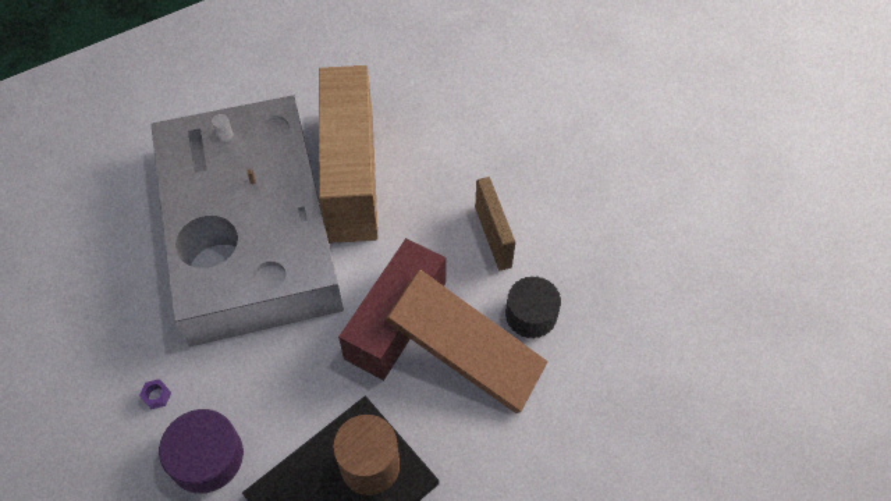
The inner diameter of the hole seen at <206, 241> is 4.1 centimeters.
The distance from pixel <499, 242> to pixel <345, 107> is 14.5 centimeters.
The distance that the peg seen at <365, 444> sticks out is 4.0 centimeters.
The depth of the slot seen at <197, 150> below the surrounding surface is 1.0 centimeters.
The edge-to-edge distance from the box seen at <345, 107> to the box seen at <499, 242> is 7.2 centimeters.
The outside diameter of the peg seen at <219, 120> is 1.2 centimeters.
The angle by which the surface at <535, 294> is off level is 0 deg.
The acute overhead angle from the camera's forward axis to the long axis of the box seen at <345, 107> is 5 deg.
